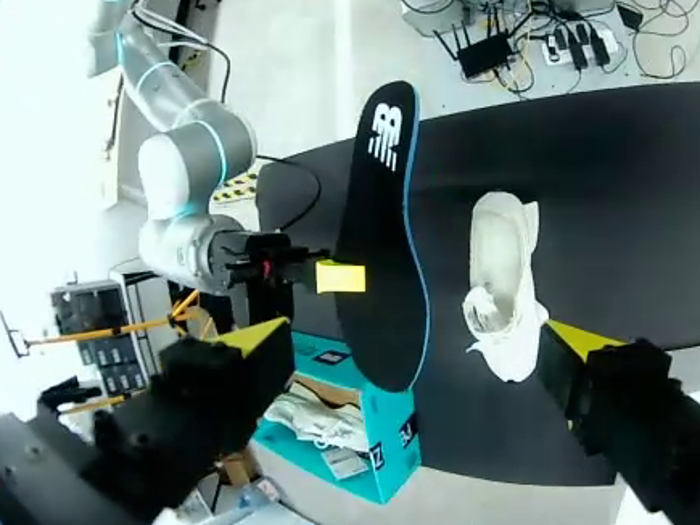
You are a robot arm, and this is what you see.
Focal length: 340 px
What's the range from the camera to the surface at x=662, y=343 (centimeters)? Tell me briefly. From the lens, the surface at x=662, y=343 is about 33.6 cm away.
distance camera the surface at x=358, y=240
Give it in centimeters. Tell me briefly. The depth of the surface at x=358, y=240 is 28.2 cm.
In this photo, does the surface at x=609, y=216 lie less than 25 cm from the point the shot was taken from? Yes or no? No.
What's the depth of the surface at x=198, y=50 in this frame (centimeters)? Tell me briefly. The depth of the surface at x=198, y=50 is 247.0 cm.
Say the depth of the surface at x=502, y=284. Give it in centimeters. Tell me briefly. The estimated depth of the surface at x=502, y=284 from the camera is 40.4 cm.
